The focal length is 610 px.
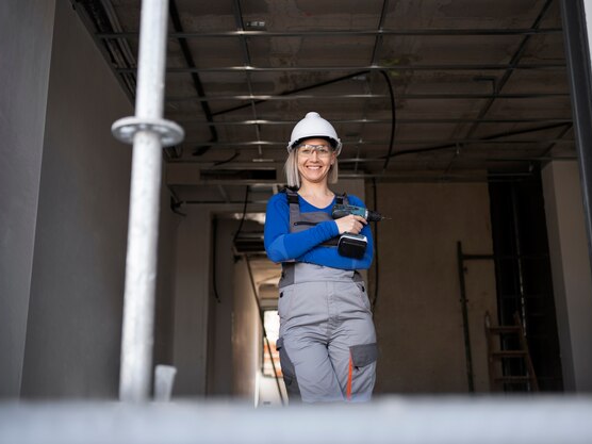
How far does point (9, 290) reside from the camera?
2070mm

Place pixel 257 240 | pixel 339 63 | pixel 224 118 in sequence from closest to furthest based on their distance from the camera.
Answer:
pixel 339 63 → pixel 224 118 → pixel 257 240

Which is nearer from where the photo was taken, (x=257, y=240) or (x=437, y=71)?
(x=437, y=71)

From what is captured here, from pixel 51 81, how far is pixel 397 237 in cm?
492

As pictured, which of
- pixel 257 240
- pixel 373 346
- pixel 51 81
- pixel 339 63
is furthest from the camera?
pixel 257 240

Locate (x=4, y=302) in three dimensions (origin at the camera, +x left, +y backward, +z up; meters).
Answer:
(0.96, -2.03, -0.27)

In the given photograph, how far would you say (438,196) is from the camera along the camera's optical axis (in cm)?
752

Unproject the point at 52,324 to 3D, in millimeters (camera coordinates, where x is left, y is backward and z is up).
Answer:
(1286, -3260, -541)

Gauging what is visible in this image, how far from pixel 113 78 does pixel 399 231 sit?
407cm

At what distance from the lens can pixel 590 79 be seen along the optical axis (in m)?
1.78

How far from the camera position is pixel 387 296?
7.23 meters

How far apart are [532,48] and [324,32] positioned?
5.65 feet

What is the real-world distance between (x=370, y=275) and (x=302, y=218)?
520 centimetres

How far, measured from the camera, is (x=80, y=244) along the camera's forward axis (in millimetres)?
3699

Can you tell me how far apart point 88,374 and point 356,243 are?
2.53 meters

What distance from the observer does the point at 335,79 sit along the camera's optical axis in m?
5.11

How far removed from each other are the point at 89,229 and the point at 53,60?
1.07m

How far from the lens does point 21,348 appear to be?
7.18 feet

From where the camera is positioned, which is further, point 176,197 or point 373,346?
point 176,197

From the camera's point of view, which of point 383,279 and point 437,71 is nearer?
point 437,71

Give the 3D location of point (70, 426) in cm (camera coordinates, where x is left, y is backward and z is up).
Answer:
(21, -58, -19)

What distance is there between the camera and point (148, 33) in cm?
91

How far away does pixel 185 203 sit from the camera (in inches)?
280
